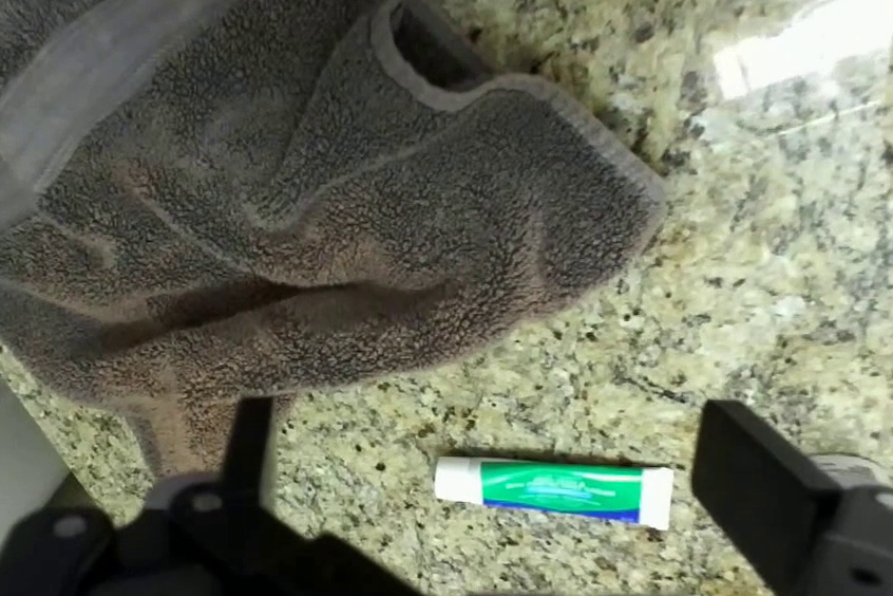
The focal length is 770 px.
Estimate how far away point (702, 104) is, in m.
0.30
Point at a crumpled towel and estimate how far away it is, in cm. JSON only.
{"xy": [263, 141], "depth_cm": 34.2}
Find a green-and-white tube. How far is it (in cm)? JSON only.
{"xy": [557, 488], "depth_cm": 40.5}
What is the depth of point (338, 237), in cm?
34.8
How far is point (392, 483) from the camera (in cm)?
46.1
